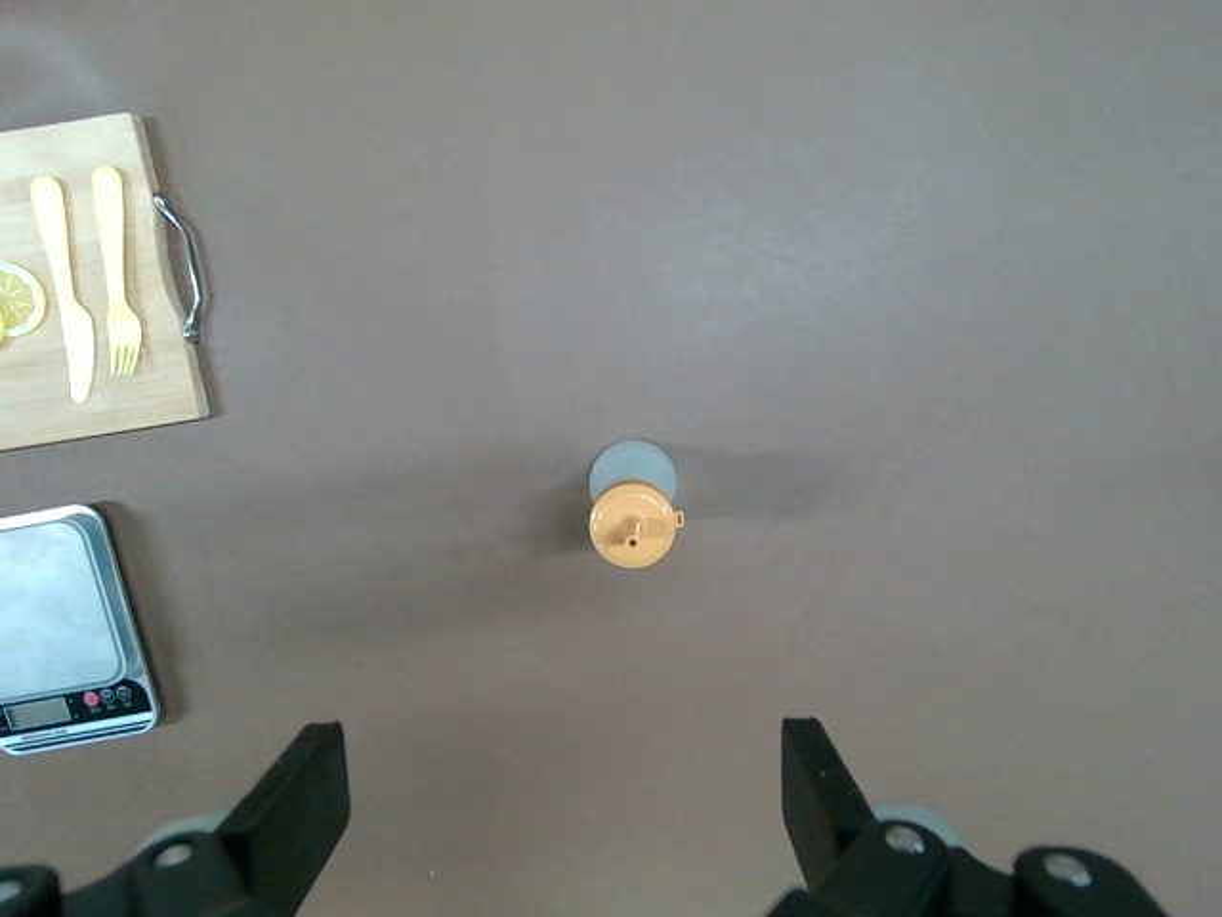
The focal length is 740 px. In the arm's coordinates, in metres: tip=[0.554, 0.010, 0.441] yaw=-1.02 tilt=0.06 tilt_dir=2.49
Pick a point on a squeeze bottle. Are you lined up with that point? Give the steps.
Squeeze bottle: pixel (638, 518)
Where the gripper would land: (620, 492)
Gap right in the image ≈ 0.012 m
Gap up in the image ≈ -0.015 m
Image right, in the arm's axes = (cos(yaw), sin(yaw)) = (cos(-1.02), sin(-1.02)) = (0.523, -0.852)
Image up, in the arm's axes = (-sin(yaw), cos(yaw)) = (0.852, 0.523)
Move = gap right × image right + gap up × image up = 0.012 × (0.523, -0.852) + (-0.015) × (0.852, 0.523) = (-0.007, -0.018) m
Target = tip + move = (0.554, 0.010) + (-0.007, -0.018) = (0.547, -0.008) m
Distance to move = √((-0.007)² + (-0.018)²) = 0.019 m
Lined up (within 0.02 m)? 0.019 < 0.02, so yes
